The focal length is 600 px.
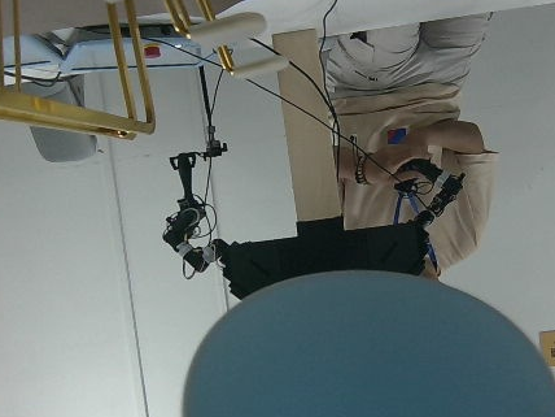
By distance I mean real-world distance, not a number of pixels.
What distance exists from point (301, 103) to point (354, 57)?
1.081 ft

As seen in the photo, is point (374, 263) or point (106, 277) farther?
point (106, 277)

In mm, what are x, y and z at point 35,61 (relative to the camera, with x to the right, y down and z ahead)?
(-438, -267, 1119)

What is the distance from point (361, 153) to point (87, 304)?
1672 millimetres

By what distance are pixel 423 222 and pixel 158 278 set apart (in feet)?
5.354

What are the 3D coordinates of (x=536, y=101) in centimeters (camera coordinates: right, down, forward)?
(106.9, -44.0, 242.5)

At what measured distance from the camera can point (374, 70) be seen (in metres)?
1.509

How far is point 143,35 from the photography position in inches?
41.62

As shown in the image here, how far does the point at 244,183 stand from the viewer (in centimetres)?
260.1

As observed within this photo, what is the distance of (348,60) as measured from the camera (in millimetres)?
1535

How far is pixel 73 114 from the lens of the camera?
0.229 metres

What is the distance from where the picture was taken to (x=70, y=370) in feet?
9.065

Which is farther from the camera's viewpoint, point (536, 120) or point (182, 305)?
point (182, 305)

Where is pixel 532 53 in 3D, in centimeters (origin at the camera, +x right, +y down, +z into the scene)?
(105.1, -63.8, 241.7)

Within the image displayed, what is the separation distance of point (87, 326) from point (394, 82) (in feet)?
6.104

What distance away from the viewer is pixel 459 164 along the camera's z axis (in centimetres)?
167.0

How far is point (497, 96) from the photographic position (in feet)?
8.033

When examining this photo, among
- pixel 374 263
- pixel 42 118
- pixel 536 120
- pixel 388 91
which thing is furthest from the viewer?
pixel 536 120

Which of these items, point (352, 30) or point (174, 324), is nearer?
point (352, 30)

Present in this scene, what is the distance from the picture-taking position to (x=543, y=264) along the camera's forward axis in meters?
2.458

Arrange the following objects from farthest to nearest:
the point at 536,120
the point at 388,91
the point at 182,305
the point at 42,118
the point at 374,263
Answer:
the point at 182,305, the point at 536,120, the point at 388,91, the point at 374,263, the point at 42,118

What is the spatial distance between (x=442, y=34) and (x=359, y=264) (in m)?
0.676

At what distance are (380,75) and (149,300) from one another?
5.283 feet
